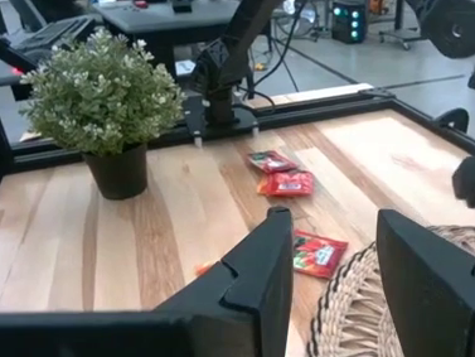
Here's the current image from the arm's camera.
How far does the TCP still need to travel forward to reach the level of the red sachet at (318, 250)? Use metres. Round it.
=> About 0.31 metres.
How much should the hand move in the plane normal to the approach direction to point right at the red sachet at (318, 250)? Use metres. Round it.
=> 0.01 metres to the right / 0.21 metres down.
